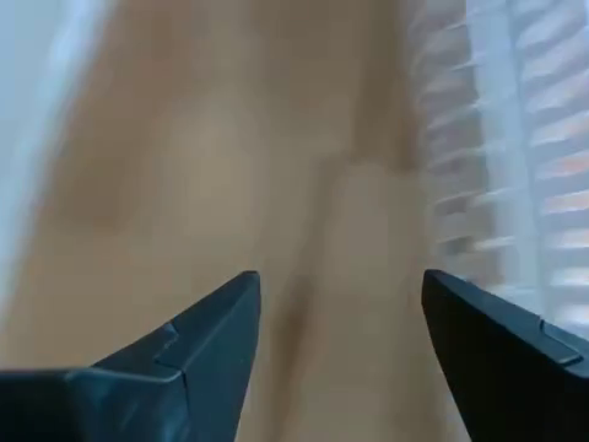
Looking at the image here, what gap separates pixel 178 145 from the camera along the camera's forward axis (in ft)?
0.49

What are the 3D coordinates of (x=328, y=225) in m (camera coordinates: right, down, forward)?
(0.013, 0.002, 0.153)

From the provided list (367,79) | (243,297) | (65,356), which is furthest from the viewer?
(367,79)

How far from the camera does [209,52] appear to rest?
15.5cm

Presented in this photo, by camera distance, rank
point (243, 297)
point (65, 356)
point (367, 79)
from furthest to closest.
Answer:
point (367, 79) > point (65, 356) > point (243, 297)

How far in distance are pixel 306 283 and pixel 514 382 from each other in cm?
9.0

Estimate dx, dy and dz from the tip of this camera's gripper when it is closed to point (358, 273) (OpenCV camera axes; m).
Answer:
(0.011, 0.001, 0.044)

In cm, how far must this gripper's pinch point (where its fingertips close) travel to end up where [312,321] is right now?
4.5

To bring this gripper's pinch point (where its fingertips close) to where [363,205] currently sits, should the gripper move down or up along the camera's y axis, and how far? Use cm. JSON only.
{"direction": "up", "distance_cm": 2.5}

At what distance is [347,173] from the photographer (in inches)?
6.17

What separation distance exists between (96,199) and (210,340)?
99mm

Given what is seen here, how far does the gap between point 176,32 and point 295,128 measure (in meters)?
0.06

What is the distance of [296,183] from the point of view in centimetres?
15.4

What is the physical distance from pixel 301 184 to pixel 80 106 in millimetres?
85

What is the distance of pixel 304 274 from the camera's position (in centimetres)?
15.0

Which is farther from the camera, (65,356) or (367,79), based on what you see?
(367,79)

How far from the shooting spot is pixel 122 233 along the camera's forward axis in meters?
0.14

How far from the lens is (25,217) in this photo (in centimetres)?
14.0

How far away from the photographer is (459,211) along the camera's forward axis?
160 millimetres

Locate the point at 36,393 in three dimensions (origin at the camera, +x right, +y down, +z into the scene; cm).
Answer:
(-2.3, 1.5, 3.5)

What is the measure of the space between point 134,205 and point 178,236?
0.02 meters

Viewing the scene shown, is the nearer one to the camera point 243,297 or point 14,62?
point 243,297

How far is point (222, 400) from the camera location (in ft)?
0.24

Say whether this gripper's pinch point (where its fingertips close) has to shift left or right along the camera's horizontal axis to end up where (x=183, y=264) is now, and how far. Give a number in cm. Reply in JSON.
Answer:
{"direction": "left", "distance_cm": 5.4}

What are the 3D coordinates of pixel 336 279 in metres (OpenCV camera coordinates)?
(0.016, 0.022, 0.152)

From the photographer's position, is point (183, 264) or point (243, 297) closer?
point (243, 297)

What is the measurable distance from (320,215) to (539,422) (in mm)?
103
